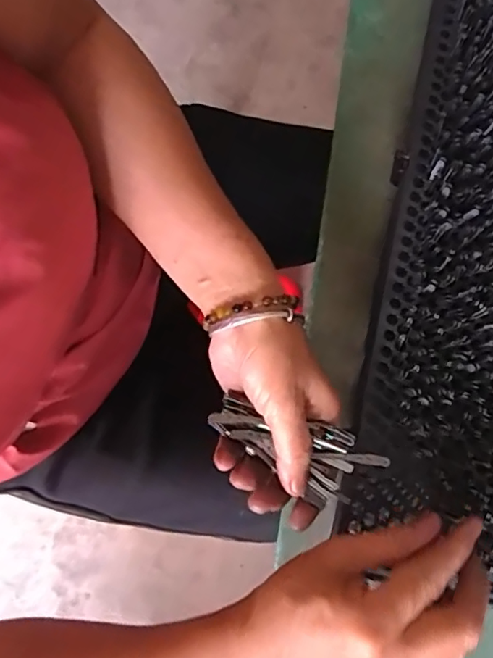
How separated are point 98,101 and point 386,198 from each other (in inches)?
9.33

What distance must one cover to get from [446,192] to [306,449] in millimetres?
199

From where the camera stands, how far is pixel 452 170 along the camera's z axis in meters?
0.343

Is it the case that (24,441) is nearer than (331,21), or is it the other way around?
(24,441)

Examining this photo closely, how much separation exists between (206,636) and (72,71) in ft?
1.042

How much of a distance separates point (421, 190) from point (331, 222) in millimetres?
93

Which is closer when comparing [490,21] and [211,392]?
[490,21]

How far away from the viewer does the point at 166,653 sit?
29.8cm

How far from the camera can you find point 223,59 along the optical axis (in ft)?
3.950

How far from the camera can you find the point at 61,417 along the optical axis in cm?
41.9

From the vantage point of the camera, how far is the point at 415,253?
35.7 cm

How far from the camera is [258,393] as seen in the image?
1.004ft

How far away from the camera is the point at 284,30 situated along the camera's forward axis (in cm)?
115.5

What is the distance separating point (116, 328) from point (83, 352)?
3.0 cm

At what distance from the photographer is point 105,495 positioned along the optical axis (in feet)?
1.580

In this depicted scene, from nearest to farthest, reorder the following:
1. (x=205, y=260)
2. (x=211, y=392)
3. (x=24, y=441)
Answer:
(x=205, y=260)
(x=24, y=441)
(x=211, y=392)

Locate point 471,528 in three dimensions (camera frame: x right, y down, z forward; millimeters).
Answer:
(127, 108, 276)

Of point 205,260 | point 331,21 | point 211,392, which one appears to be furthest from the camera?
point 331,21

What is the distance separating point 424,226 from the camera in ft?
1.181

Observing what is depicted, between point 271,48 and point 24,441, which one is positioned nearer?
point 24,441

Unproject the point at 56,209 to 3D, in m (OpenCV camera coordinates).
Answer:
(-0.093, -0.065, 0.285)

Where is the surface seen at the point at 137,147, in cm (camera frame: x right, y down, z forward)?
(-6.1, -11.3, 32.4)

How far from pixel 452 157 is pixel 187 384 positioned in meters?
0.286
